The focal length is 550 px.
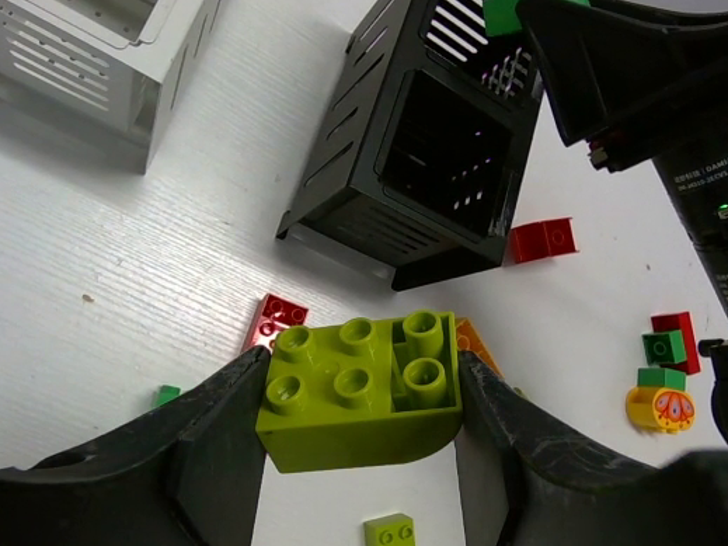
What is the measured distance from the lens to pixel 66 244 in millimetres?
347

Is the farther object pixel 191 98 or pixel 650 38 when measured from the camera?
pixel 191 98

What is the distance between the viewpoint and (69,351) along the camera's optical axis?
33.8cm

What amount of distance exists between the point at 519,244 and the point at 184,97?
28.8 centimetres

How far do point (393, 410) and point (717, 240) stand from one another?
24.9cm

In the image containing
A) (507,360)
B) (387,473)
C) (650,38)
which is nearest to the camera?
(387,473)

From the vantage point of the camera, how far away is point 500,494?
0.031m

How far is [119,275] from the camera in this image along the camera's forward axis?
1.172 feet

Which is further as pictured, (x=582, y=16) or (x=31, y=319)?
(x=31, y=319)

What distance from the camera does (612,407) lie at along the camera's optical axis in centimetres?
52.5

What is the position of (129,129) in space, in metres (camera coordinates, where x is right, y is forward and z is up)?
(-0.141, 0.340, 0.086)

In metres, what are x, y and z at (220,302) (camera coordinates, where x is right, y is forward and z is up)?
(-0.098, 0.382, -0.021)

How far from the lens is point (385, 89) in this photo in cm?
31.0

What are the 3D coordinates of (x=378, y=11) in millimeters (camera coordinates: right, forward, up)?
(10, 398, 185)

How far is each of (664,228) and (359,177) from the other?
45.3 centimetres

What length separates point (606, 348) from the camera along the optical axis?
53.3 centimetres

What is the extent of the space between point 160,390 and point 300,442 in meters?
0.296

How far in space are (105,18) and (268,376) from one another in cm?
32.1

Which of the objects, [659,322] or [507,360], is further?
[659,322]

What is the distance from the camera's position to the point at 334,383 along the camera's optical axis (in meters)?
0.114

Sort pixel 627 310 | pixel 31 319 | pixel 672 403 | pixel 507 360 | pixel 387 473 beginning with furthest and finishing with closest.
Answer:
pixel 627 310
pixel 672 403
pixel 507 360
pixel 31 319
pixel 387 473

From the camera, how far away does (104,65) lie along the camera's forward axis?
0.906 ft
